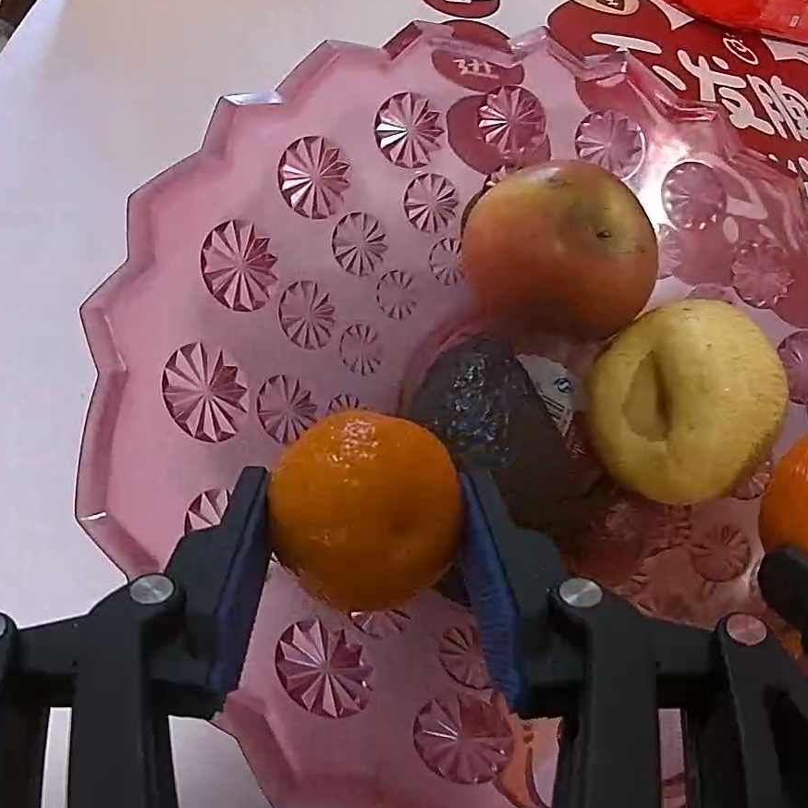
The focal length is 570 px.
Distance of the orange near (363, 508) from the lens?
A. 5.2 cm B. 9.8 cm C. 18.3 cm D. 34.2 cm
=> B. 9.8 cm
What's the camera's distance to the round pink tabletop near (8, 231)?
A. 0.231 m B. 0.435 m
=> A. 0.231 m
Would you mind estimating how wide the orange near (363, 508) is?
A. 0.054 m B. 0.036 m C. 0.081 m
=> B. 0.036 m
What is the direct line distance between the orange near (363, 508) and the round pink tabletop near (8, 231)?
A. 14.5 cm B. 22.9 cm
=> B. 22.9 cm
